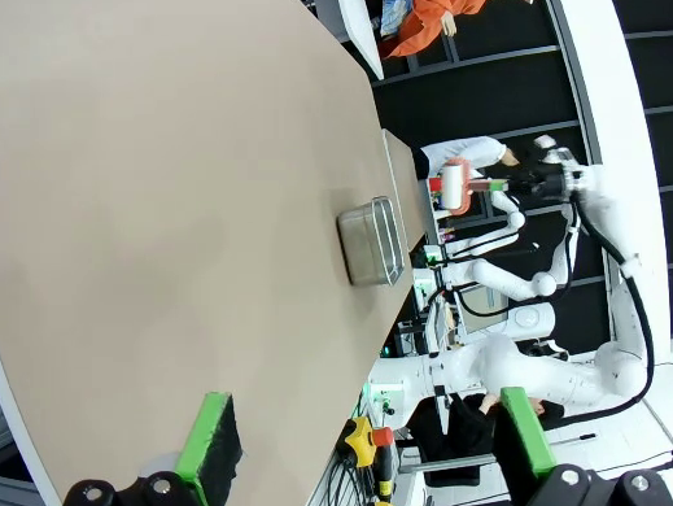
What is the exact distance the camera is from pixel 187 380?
0.273 meters

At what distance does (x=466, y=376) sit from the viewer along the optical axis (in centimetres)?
110.7

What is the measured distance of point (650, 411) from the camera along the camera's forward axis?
10.903 ft

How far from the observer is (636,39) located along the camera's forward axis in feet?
12.184

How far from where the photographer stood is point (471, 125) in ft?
15.879

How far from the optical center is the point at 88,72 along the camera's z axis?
0.759ft

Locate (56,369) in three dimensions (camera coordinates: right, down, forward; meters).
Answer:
(-0.125, 0.050, 0.180)

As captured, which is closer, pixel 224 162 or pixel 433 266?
pixel 224 162

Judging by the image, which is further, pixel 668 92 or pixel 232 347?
pixel 668 92

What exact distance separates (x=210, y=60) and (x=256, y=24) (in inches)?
5.95

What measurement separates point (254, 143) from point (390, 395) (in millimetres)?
843

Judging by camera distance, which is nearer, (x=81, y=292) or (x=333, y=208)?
(x=81, y=292)

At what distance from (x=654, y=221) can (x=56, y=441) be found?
501.1 cm

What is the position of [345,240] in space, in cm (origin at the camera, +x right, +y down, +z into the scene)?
(1.2, -1.7, 64.4)

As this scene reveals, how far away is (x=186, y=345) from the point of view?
0.280 m

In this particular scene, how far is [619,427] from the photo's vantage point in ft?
10.946

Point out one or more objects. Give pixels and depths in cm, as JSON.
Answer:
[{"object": "pan", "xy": [371, 240], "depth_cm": 62.6}]

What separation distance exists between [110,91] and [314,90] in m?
0.472
